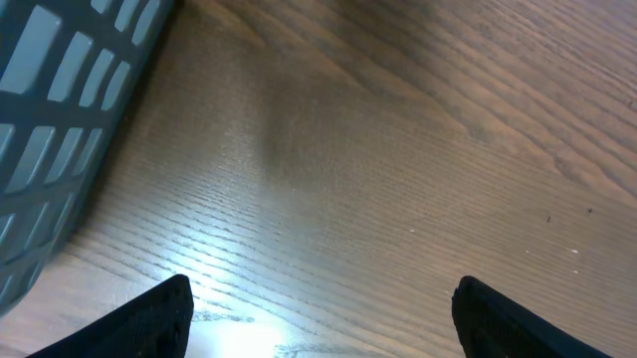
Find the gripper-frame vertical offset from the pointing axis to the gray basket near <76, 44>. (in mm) up by 65 millimetres
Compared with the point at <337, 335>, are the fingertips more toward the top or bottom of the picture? top
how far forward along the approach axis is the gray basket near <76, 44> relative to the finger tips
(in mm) ~52 millimetres
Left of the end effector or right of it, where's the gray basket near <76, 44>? left
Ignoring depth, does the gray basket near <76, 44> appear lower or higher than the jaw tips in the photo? higher
